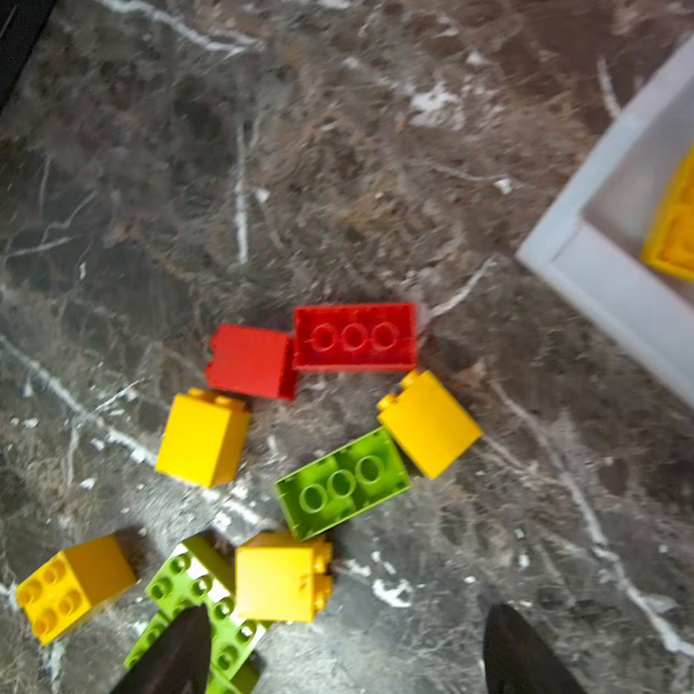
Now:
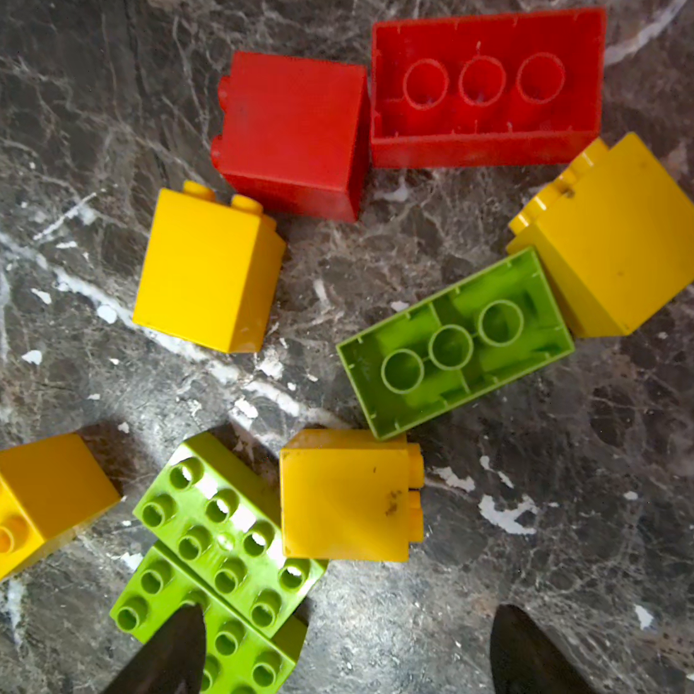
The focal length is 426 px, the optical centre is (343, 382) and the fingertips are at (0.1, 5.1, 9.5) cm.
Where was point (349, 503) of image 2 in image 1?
[277, 583]
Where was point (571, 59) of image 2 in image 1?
[399, 328]
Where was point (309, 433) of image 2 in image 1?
[261, 536]
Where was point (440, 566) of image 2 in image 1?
[349, 630]
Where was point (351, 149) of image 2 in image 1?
[280, 376]
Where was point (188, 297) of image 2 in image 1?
[187, 456]
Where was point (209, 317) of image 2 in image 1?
[199, 467]
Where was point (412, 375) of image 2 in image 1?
[319, 500]
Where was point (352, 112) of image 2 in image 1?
[281, 356]
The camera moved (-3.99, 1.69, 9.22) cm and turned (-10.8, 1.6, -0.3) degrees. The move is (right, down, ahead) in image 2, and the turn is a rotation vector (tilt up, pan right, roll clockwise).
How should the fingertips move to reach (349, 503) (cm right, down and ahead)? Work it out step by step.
Match in image 1: (277, 583)
Lens distortion: small
Corrected for the turn = (277, 583) rotated by (10.8, -1.6, 0.3) degrees = (269, 492)
Disparity in x = 269 - 349 = -80 px
Pixels from centre = 269 - 343 = -74 px
Depth = (focal length * move right - pixels from centre * move ahead) / disparity = (426 * (-3.99) - (-74) * 9.22) / (-80) = (-1699.74 - (-682.28)) / (-80) = -1017.46 / (-80) = 12.7 cm
Right of the camera ~ 0.2 cm
Down from the camera ~ 3.4 cm
From the fingertips = (right, down, depth) - fingertips = (0.2, 3.4, 12.7) - (0.1, 5.1, 9.5) = (0.1, -1.7, 3.2) cm
Would the fingertips close on that exact spot? no
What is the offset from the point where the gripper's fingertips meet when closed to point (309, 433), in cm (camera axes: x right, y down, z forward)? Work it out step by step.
Match in image 1: (261, 536)
Lens distortion: small
Corrected for the turn = (261, 536) rotated by (10.8, -1.6, 0.3) degrees = (252, 450)
Disparity in x = 252 - 309 = -57 px
Pixels from centre = 252 - 343 = -91 px
Depth = (focal length * move right - pixels from centre * move ahead) / disparity = (426 * (-3.99) - (-91) * 9.22) / (-57) = (-1699.74 - (-839.02)) / (-57) = -860.72 / (-57) = 15.1 cm
Right of the camera = (x - centre x) * depth / focal length = (309 - 343) * 15.1 / 426 = -1.2 cm
Down from the camera = (y - centre y) * depth / focal length = (433 - 382) * 15.1 / 426 = 1.8 cm
From the fingertips = (right, down, depth) - fingertips = (-1.2, 1.8, 15.1) - (0.1, 5.1, 9.5) = (-1.3, -3.3, 5.6) cm
Would the fingertips close on that exact spot? no
